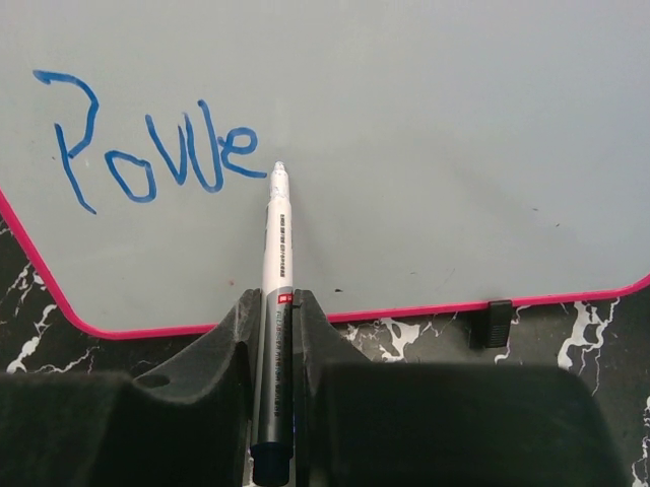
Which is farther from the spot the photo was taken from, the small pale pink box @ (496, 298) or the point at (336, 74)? small pale pink box not visible
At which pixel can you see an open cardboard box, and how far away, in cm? open cardboard box not visible
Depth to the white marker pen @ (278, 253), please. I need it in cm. 15
